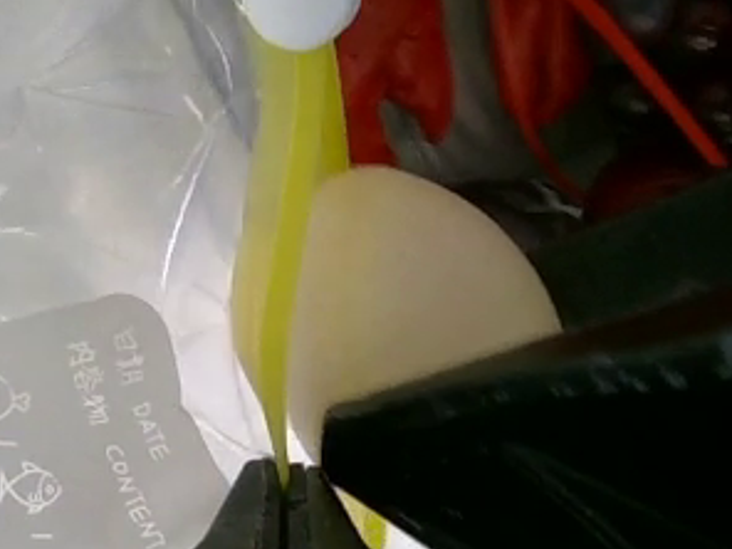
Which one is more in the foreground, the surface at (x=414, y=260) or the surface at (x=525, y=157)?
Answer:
surface at (x=414, y=260)
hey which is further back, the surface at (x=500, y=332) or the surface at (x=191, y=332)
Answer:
surface at (x=191, y=332)
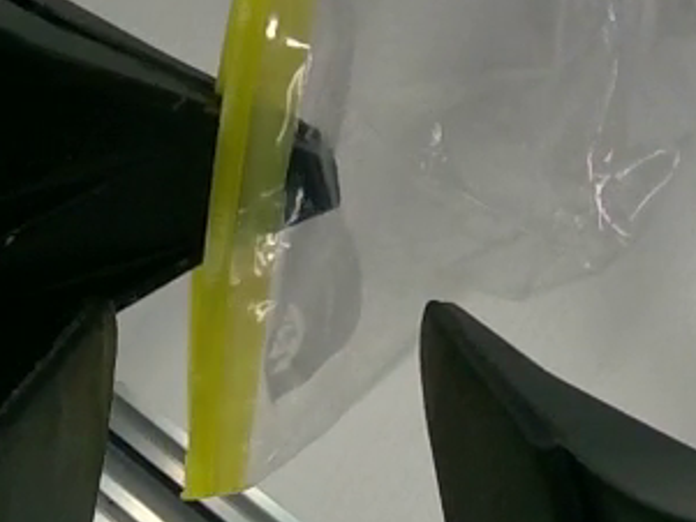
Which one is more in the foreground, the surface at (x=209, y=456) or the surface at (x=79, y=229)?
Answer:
surface at (x=79, y=229)
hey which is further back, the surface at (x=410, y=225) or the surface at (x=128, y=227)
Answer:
surface at (x=410, y=225)
